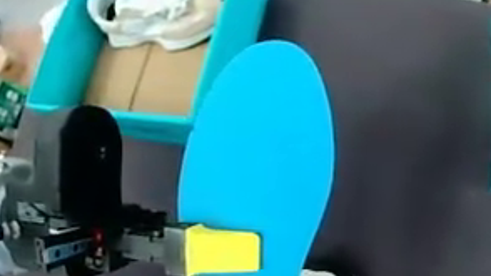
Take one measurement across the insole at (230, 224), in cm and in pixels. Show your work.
Actual size ≈ 7.9 cm
Opposite edges: (179, 218), (313, 236)
Size in the image = √((313 − 179)² + (236 − 218)²) = 135 px
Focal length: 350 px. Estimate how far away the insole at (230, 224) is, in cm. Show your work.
Depth = focal length × actual size ÷ size in the image = 350 × 7.9 ÷ 135 = 20.5 cm
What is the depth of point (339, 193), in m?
0.509
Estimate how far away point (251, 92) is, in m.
0.202
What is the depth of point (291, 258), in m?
0.198
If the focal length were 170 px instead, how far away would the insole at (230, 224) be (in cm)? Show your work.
Depth = focal length × actual size ÷ size in the image = 170 × 7.9 ÷ 135 = 9.9 cm
